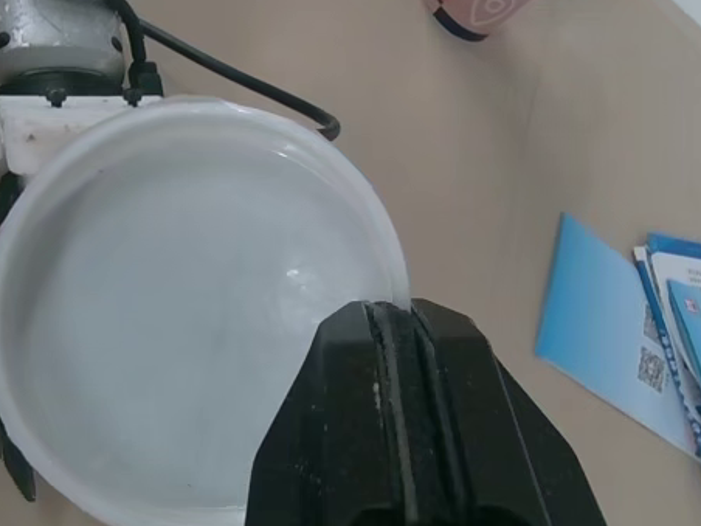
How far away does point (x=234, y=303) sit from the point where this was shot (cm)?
10.9

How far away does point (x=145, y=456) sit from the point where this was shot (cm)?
10.2

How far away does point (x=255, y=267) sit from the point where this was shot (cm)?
10.9

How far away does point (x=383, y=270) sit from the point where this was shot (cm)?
10.6

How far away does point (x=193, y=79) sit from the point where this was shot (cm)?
28.5

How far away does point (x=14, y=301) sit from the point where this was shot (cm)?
9.3

